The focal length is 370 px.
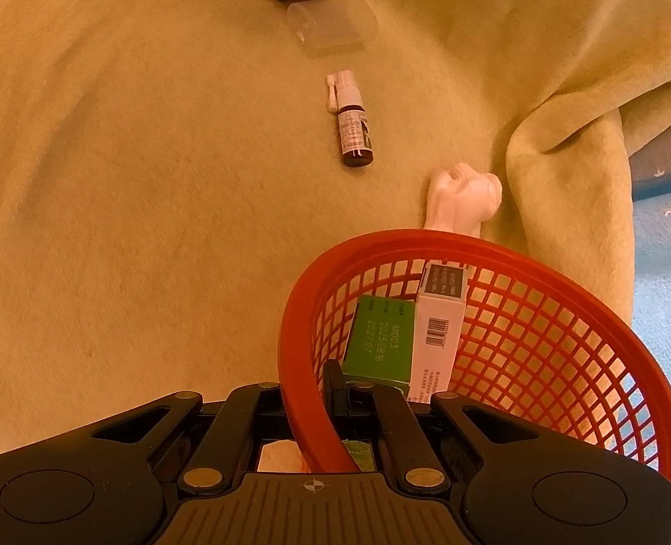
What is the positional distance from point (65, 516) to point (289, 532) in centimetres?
3.6

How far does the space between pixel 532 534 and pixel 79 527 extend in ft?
0.226

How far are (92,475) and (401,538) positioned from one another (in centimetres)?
5.3

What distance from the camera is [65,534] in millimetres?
33

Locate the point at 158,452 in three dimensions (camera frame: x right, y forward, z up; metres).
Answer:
(-0.033, 0.059, -0.035)

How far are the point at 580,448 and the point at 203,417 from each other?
8.4 centimetres

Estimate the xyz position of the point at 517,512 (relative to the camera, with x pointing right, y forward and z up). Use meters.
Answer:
(0.030, 0.045, -0.038)

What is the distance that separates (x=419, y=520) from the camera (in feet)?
0.152

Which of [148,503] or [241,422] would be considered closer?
[148,503]

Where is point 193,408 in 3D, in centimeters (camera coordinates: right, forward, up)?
(-3.2, 7.5, -3.1)

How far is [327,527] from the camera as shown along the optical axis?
1.78 inches

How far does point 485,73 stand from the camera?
0.362m

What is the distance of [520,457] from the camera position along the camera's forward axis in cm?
5.9

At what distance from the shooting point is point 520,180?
0.362m

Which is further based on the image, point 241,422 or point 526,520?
point 241,422

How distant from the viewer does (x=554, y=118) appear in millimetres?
359

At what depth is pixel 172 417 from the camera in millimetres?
70

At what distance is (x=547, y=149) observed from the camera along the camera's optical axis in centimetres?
38.4

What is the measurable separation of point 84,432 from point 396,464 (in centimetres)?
6.4
